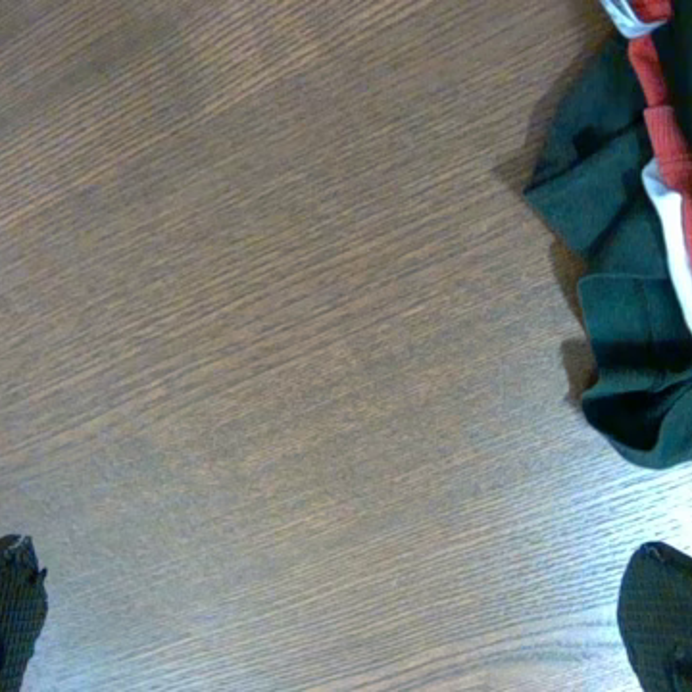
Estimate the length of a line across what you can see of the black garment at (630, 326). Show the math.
Physical size: about 14.5 cm
Edges: (571, 92), (666, 464)
Apparent size = sqrt((666 - 571)^2 + (464 - 92)^2) = 384 px
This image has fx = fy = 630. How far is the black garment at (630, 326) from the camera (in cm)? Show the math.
Distance = focal length * physical size / apparent size = 630 * 14.5 / 384 = 23.8 cm
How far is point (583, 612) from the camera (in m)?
0.27
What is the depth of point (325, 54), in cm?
24.6
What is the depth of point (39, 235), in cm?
27.1
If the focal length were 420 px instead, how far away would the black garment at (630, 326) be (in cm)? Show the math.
Distance = focal length * physical size / apparent size = 420 * 14.5 / 384 = 15.9 cm
